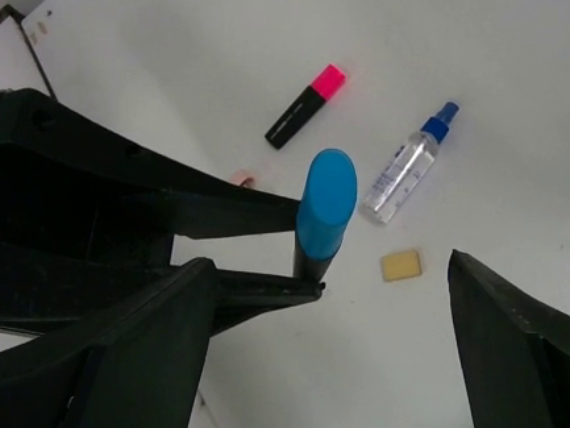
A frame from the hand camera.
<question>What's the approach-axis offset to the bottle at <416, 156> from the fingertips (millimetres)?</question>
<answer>about 255mm</answer>
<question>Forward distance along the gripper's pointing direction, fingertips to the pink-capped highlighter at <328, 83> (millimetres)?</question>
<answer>about 359mm</answer>
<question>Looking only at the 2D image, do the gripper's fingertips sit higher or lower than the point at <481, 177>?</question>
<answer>lower</answer>
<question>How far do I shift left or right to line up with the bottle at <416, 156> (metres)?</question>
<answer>0.067m right</answer>
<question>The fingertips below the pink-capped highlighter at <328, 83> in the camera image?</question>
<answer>yes</answer>
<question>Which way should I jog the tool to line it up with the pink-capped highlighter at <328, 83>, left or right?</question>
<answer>left</answer>
